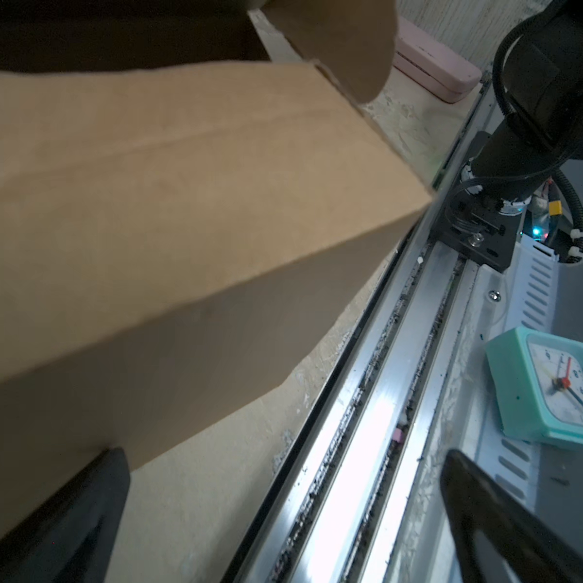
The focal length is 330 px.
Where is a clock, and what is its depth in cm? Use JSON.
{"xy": [557, 403], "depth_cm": 19.2}
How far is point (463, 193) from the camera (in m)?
0.315
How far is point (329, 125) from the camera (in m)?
0.080
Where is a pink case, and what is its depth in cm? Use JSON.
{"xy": [430, 63], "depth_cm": 42.2}
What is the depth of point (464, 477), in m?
0.083
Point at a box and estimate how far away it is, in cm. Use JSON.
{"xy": [112, 231], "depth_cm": 5.4}
